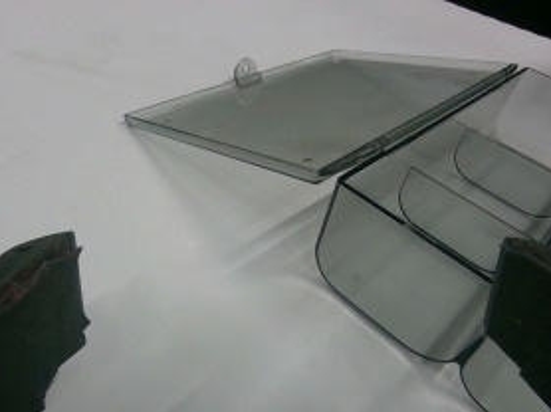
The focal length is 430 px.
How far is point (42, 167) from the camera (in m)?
0.191
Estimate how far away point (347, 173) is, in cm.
14.1
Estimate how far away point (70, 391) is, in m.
0.125
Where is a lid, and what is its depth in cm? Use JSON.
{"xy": [306, 117], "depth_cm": 25.1}
